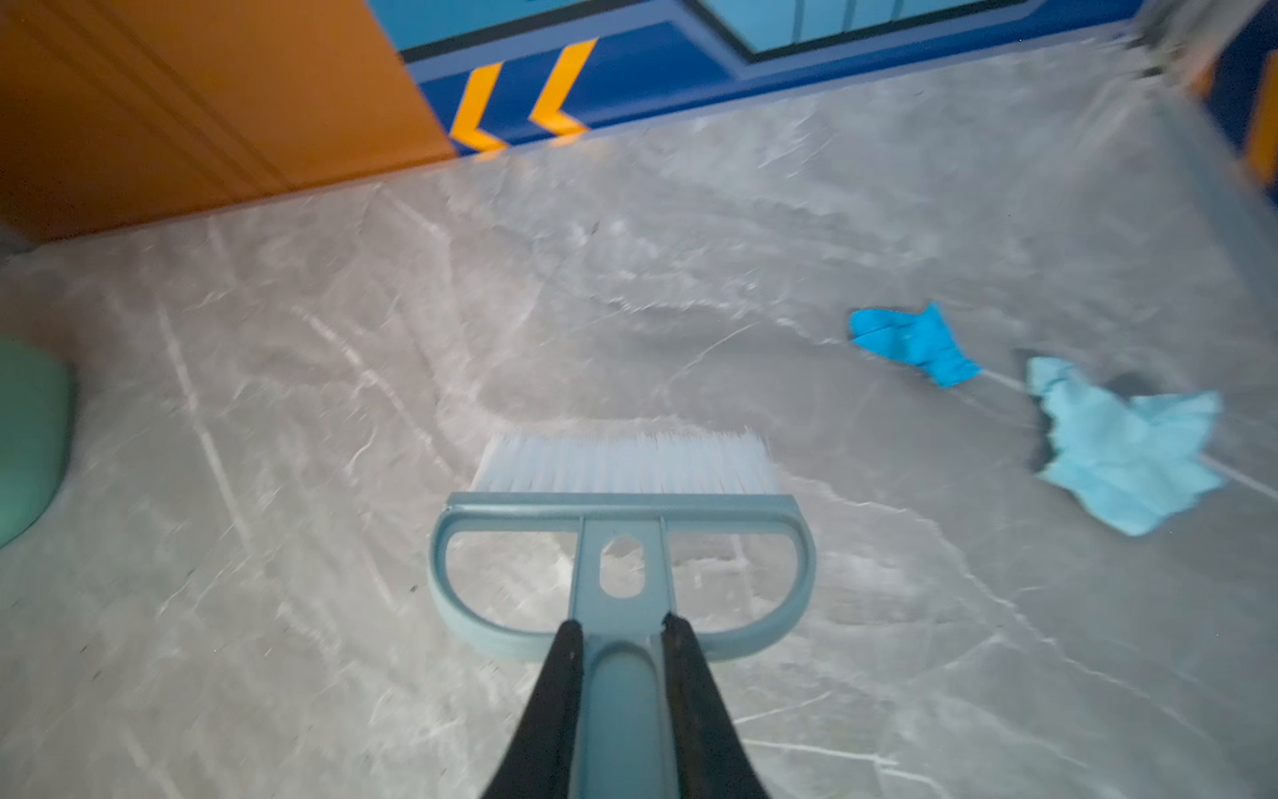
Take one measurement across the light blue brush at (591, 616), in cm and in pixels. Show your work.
Real size: about 8.3 cm
Opposite edges: (444, 618), (801, 615)
Apparent size = sqrt((801 - 444)^2 + (618 - 615)^2) = 357 px
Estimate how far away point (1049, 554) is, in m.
0.215
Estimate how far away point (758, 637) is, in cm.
10.1
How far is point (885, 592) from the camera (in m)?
0.223
